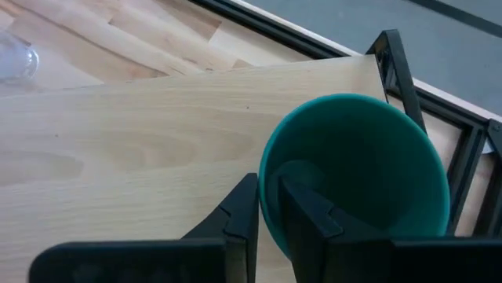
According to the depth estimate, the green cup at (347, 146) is fourteen centimetres from the camera.
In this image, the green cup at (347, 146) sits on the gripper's right.
